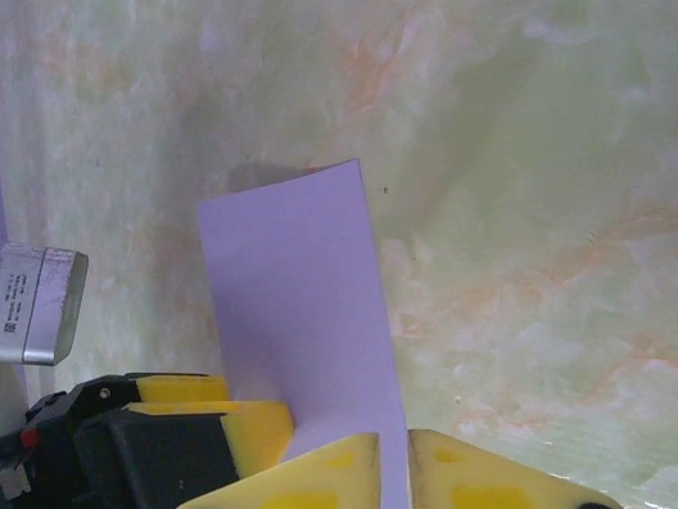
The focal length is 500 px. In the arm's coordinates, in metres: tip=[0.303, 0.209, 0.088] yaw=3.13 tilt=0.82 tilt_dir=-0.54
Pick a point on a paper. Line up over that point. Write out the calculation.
Paper: at (295, 283)
Spot straight below the gripper: (564, 366)
Offset right in the picture ≈ -0.122 m
Offset up in the picture ≈ 0.019 m
Picture right, in the arm's axes = (cos(yaw), sin(yaw)) = (cos(3.13), sin(3.13)) = (-1.000, 0.012)
Picture up, in the arm's axes = (-sin(yaw), cos(yaw)) = (-0.012, -1.000)
Move = offset right × picture right + offset up × picture up = -0.122 × (-1.000, 0.012) + 0.019 × (-0.012, -1.000) = (0.122, -0.020) m
Target = tip + move = (0.303, 0.209) + (0.122, -0.020) = (0.425, 0.189) m
Length of the move = √(0.122² + (-0.020)²) = 0.124 m
Lined up to begin with (within 0.02 m)? 0.124 ≥ 0.02, so no
